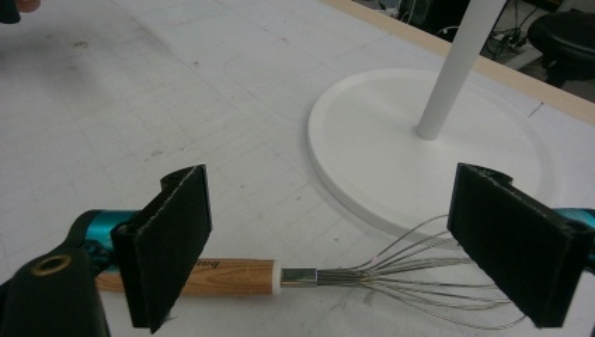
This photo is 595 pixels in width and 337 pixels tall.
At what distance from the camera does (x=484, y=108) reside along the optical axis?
0.29 m

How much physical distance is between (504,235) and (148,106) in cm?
30.6

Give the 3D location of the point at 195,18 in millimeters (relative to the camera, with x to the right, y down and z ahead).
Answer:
(-143, -214, 432)

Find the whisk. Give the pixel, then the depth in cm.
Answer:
[337,277], 18.2 cm

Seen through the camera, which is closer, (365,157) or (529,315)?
(529,315)

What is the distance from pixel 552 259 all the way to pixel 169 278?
8.5cm

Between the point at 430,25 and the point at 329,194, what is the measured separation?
5.268 ft

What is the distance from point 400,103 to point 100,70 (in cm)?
32.4

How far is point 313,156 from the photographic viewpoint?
0.795 ft

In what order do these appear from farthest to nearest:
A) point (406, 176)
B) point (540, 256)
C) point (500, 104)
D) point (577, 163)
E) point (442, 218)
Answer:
point (500, 104) → point (577, 163) → point (406, 176) → point (442, 218) → point (540, 256)

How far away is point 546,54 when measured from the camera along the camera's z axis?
3.024 ft

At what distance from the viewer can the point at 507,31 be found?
173.9cm

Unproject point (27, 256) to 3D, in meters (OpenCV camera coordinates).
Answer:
(-0.170, 0.055, 0.191)

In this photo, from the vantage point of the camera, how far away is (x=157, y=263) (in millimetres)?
69

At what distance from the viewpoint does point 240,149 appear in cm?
25.8

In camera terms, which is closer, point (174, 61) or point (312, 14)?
point (174, 61)

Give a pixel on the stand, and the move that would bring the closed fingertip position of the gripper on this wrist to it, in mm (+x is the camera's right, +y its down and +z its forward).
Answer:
[393,141], offset (71, -31, 137)

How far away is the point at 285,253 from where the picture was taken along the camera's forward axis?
19.5 centimetres

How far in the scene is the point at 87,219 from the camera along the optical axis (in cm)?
7.5
